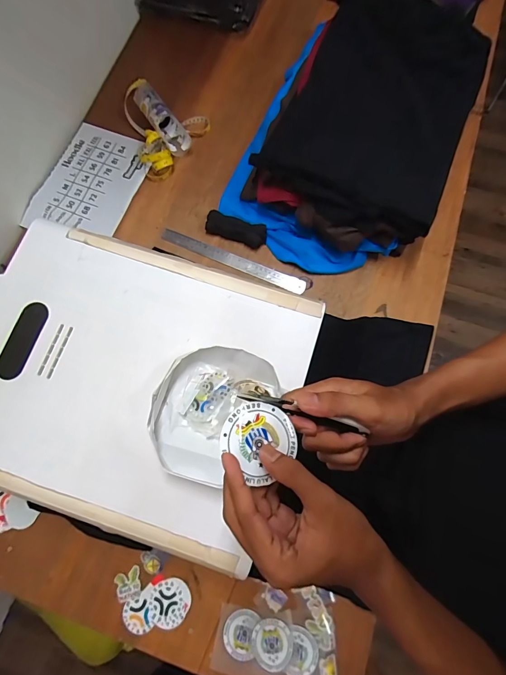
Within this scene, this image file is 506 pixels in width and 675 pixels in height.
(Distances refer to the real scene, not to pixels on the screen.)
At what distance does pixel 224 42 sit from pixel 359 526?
1156 mm

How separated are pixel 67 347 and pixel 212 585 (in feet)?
1.510

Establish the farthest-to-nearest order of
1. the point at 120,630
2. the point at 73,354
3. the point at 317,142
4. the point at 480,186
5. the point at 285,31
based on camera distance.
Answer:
the point at 480,186 → the point at 285,31 → the point at 317,142 → the point at 120,630 → the point at 73,354

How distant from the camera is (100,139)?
2.796ft

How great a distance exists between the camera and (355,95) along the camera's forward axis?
833 millimetres

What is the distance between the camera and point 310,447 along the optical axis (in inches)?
12.56

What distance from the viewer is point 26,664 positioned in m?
1.325

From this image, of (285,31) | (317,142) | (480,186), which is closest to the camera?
(317,142)

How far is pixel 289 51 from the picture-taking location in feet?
2.981

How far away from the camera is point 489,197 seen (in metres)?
1.688

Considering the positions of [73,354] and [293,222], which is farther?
[293,222]

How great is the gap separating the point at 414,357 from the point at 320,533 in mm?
492

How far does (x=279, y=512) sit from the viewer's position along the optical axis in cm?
31.5

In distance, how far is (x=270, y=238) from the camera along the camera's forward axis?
768mm

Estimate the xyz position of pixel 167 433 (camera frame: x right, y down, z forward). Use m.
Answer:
(-0.119, 0.134, 0.505)

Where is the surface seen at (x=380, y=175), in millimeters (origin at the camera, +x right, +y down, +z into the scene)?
(328, -415, 932)

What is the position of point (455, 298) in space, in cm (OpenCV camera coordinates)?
(87.0, -16.9, 155.8)

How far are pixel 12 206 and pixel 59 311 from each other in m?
0.713

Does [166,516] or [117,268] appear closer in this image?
[166,516]

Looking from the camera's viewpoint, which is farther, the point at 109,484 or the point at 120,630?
the point at 120,630

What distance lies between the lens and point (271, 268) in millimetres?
757

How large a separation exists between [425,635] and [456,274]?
5.227 feet

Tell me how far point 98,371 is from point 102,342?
0.045 meters
